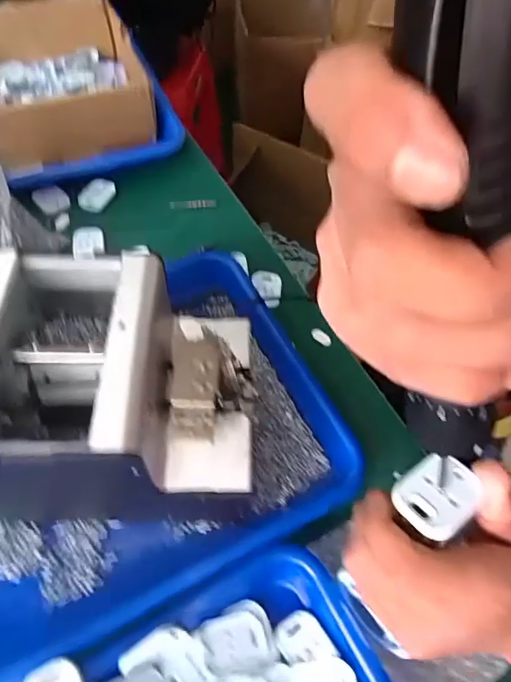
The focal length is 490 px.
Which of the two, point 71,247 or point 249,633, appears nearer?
point 249,633

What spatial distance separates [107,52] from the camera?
61.2cm

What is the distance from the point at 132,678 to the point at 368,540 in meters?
0.17

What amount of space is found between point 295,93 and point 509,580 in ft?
5.36

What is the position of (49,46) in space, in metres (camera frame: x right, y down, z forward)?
(-0.249, -0.356, 0.593)

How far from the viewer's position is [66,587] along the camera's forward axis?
1.060 feet

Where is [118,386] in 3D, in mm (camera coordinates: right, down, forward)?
(-70, 23, 249)

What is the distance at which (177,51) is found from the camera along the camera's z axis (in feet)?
4.24

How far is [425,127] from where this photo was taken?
9.9cm

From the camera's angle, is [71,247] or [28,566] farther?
[71,247]

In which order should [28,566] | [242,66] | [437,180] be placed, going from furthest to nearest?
[242,66], [28,566], [437,180]

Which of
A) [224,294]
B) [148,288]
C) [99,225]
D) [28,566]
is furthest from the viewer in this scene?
[99,225]

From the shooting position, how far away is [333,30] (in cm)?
138.0

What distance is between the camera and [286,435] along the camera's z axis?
390 mm

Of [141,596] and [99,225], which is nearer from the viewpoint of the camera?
[141,596]

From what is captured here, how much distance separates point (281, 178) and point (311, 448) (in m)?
0.78

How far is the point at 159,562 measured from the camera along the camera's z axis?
33.1 centimetres

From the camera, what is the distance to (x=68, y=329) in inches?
12.84

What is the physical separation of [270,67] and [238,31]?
0.15 metres

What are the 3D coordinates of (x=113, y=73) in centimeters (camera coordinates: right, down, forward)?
(-17.5, -32.9, 60.2)

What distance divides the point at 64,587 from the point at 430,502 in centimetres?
24.5

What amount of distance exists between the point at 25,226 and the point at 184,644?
363 mm

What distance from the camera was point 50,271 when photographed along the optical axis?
0.962 ft
